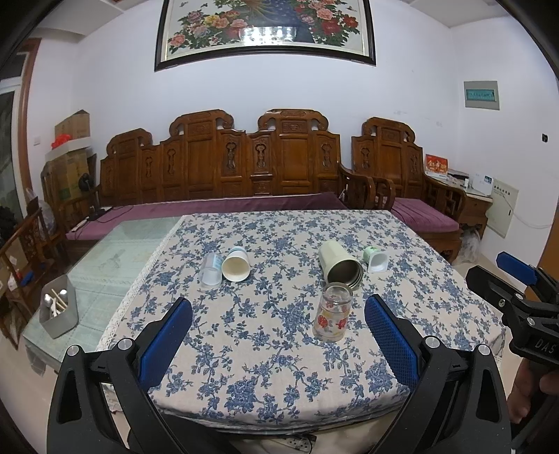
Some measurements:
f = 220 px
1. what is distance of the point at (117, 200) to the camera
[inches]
58.7
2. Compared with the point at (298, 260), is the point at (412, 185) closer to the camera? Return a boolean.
False
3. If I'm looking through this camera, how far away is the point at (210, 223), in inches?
32.9
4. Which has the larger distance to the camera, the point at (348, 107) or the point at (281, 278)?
point at (348, 107)
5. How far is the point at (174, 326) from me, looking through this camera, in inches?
3.5
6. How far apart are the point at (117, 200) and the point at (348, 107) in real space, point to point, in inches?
82.6
